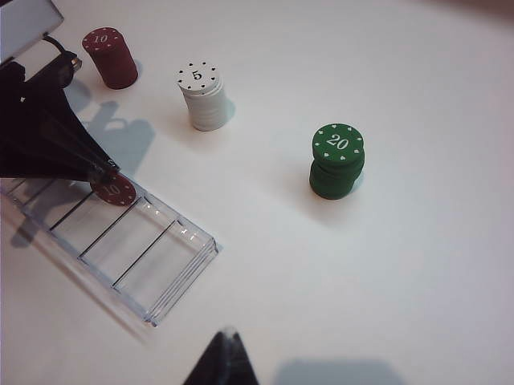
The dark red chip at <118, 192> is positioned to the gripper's left.
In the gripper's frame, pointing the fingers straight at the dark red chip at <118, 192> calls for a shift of 0.117 metres left and 0.083 metres down.
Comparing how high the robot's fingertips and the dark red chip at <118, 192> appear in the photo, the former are lower.
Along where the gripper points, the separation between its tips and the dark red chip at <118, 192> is 0.201 metres.
